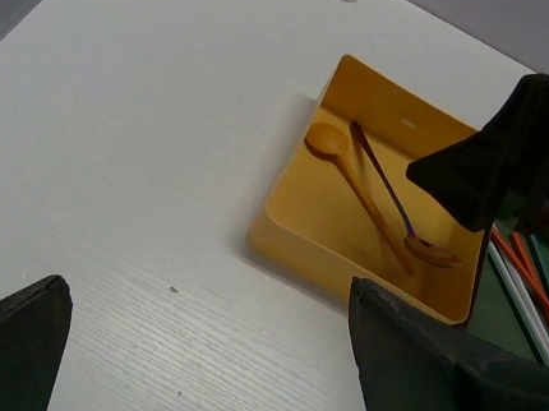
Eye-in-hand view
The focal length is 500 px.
how far in front of the tool tip is the yellow tray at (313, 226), along the approach -> Approximately 212 mm.
Please estimate the fingertips' distance from the orange spoon at (327, 143). -> 375 mm in a straight line.
Need the left-right offset of the yellow tray wrt the fingertips. -> 84 mm to the right or so.
